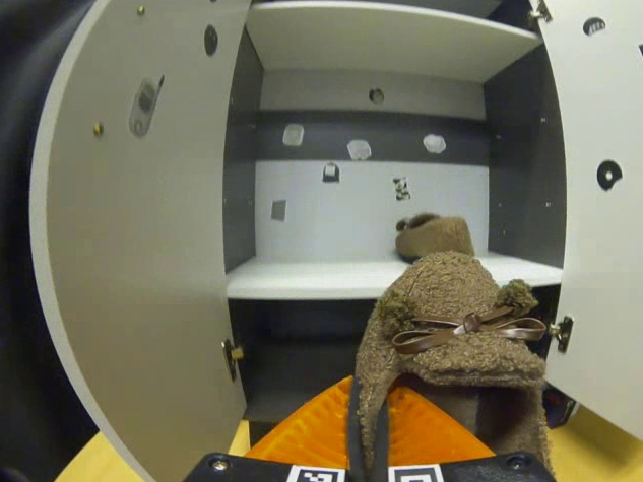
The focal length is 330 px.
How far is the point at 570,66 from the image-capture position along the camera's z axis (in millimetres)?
284

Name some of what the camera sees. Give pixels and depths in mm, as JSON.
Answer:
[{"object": "cabinet", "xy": [369, 39], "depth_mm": 440}]

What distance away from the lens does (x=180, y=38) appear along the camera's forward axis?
19.1 cm

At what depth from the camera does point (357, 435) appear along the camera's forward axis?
0.297 feet

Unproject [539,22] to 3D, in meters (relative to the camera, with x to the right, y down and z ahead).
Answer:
(0.329, -0.401, 0.312)

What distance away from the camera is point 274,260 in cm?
60.7

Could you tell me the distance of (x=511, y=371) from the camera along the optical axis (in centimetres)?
10.5

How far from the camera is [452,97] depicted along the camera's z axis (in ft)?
1.887

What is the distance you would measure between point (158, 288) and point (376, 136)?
509 mm

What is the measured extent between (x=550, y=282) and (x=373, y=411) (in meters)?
0.391

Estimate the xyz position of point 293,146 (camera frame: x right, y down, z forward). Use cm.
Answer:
(-5.7, -20.0, 58.7)

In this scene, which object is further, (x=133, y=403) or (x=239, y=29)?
(x=239, y=29)

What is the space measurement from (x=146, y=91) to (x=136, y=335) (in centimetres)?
17.8

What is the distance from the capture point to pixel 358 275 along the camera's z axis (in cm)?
43.8

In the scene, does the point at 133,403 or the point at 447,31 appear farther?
the point at 447,31

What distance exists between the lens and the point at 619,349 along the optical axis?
9.25 inches

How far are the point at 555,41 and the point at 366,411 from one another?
0.555 m

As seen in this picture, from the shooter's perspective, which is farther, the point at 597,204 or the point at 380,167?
the point at 380,167
